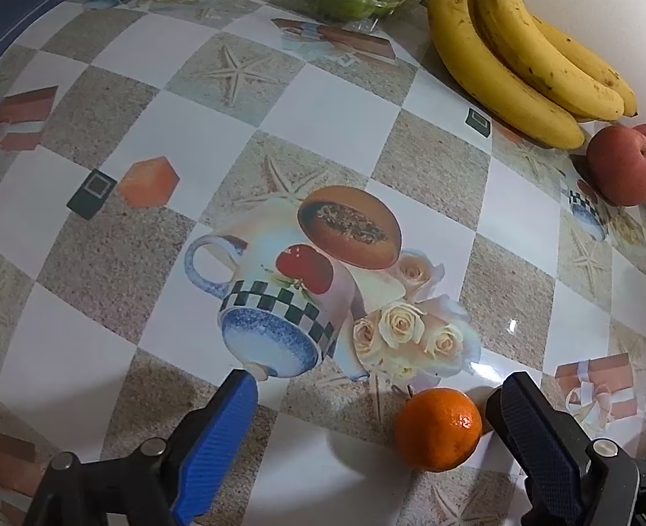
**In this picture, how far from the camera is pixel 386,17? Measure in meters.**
0.249

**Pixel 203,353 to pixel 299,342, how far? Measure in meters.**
0.042

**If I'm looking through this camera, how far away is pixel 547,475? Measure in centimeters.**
6.4

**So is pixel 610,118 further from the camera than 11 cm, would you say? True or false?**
true

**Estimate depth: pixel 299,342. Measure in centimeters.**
15.0

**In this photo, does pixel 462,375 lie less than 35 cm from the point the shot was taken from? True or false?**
true

